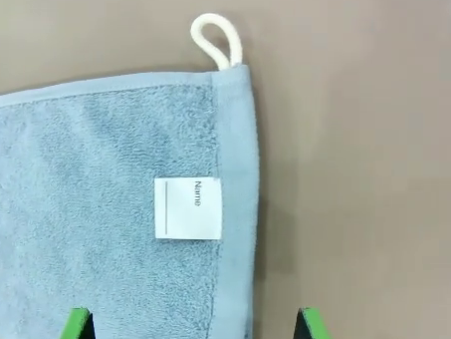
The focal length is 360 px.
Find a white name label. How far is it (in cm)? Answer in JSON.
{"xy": [187, 200], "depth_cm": 18.5}
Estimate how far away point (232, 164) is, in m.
0.17
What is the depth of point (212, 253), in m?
0.18
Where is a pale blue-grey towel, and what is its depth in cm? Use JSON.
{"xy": [19, 208], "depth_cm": 22.2}
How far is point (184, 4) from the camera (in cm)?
17.1
